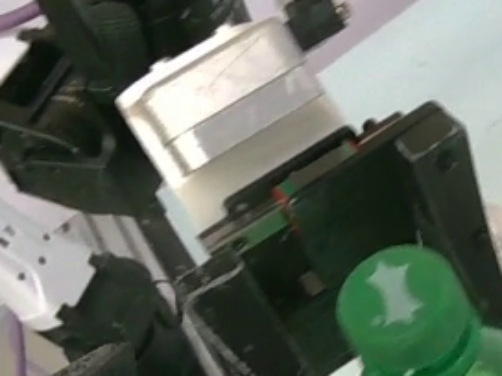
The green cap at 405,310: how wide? 0.029 meters.
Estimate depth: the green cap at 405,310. 0.165 meters.
